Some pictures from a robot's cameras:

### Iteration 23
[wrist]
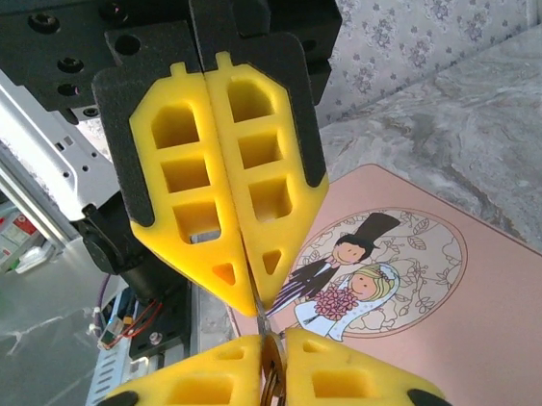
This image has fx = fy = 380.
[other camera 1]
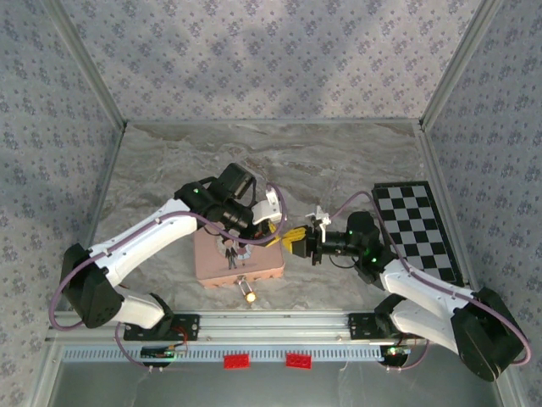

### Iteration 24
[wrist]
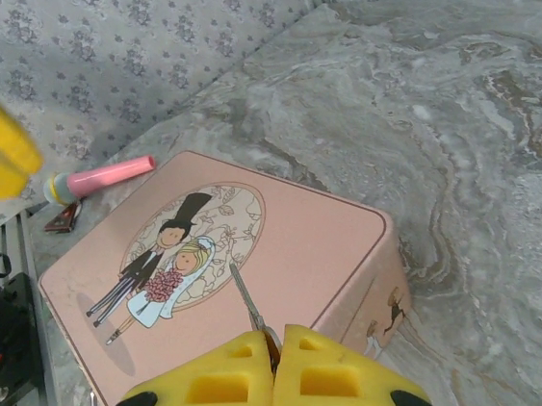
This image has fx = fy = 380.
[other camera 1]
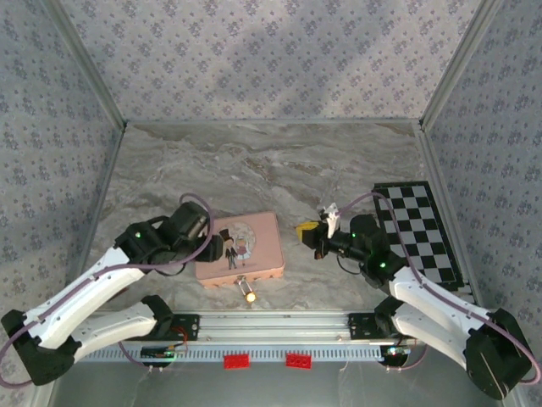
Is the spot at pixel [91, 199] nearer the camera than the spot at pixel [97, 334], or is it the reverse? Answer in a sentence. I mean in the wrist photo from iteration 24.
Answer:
That's the spot at pixel [97, 334].
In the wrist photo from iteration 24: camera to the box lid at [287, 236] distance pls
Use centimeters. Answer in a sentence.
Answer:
That's 23 centimeters.
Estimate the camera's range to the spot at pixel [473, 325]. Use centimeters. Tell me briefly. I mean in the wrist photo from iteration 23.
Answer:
19 centimeters from the camera.
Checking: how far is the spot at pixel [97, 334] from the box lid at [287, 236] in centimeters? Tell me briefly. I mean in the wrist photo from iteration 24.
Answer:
Roughly 14 centimeters in a straight line.
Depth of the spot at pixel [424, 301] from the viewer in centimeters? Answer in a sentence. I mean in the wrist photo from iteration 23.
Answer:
I'd estimate 21 centimeters.
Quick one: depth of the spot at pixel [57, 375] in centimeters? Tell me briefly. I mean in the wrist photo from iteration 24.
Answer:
Somewhere near 35 centimeters.
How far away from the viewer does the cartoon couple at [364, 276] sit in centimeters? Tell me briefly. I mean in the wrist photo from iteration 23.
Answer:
25 centimeters from the camera.
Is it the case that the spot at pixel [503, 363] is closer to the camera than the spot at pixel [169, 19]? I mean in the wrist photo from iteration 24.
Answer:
Yep.
